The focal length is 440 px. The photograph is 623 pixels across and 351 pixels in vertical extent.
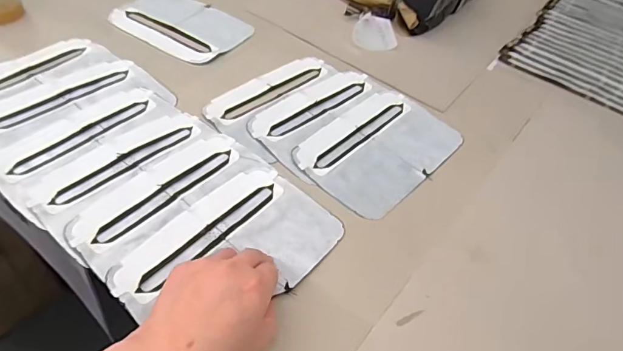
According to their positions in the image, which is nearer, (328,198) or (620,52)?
(328,198)

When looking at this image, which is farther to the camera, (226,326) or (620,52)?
(620,52)

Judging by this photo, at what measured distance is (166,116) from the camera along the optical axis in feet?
1.717

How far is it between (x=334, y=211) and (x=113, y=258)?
0.212m

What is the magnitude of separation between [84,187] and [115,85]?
16.8 centimetres

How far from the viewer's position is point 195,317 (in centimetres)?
28.1

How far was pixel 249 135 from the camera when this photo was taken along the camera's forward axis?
51.1cm

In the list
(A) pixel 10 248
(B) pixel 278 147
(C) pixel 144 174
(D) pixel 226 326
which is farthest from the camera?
(A) pixel 10 248

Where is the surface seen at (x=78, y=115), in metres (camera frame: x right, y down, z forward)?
(-0.271, -0.070, 0.510)

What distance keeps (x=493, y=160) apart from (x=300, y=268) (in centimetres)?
28.1

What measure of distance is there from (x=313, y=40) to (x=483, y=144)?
296 mm

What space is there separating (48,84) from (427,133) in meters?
0.476

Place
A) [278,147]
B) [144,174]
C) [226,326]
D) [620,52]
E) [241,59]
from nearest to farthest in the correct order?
1. [226,326]
2. [144,174]
3. [278,147]
4. [241,59]
5. [620,52]

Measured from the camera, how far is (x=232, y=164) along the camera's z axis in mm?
478

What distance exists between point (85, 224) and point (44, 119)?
17.6 centimetres

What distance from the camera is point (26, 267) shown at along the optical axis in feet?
3.143

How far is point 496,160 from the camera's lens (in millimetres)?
525

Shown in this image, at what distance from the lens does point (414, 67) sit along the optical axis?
64.2 cm

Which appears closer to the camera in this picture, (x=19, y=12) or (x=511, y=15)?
(x=19, y=12)

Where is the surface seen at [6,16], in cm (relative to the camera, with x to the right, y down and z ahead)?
(-44.5, -23.1, 63.8)

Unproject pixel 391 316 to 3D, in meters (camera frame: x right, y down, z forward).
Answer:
(0.070, 0.122, 0.378)

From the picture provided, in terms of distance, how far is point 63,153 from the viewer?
1.530 ft

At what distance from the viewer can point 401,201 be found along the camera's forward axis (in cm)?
46.9
